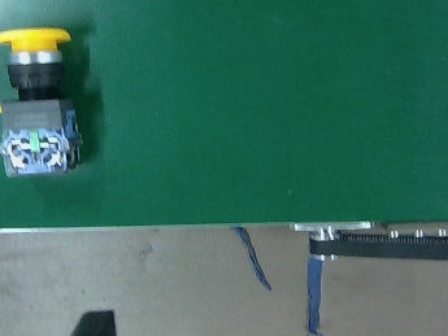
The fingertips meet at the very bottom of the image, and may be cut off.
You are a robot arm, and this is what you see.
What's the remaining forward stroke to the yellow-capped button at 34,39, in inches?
7 inches forward.

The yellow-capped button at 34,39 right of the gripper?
No.

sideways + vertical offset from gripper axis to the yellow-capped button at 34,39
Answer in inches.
5 inches left, then 3 inches up.

